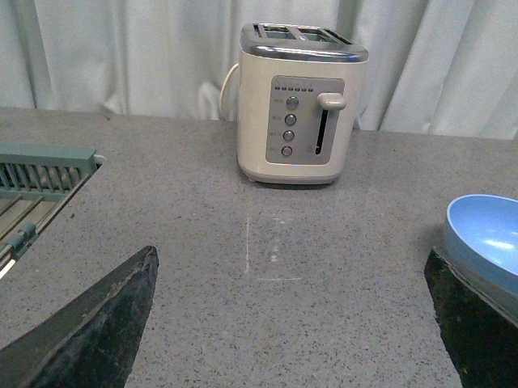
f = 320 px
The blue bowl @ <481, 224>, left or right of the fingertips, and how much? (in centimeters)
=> My estimate is 25.5 centimeters right.
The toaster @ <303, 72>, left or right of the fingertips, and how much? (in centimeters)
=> My estimate is 4.2 centimeters right.
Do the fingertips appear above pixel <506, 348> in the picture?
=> Yes.
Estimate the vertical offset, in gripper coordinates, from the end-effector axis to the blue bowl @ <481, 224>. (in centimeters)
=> It's 15.0 centimeters down.
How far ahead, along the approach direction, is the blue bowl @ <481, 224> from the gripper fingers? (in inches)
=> About 9.3 inches along the axis.
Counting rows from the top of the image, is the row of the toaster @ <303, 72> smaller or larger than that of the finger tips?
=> The row number is smaller for the toaster @ <303, 72>.
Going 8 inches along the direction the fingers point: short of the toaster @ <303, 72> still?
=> yes
